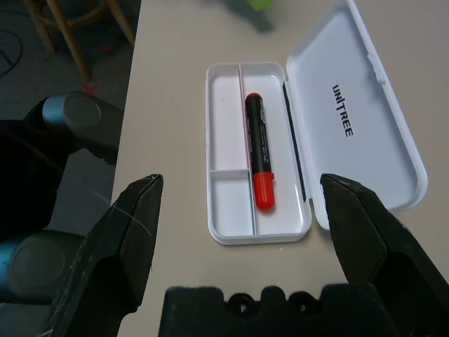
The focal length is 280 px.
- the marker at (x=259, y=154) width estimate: 17 millimeters.
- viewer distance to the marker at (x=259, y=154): 255 millimeters.
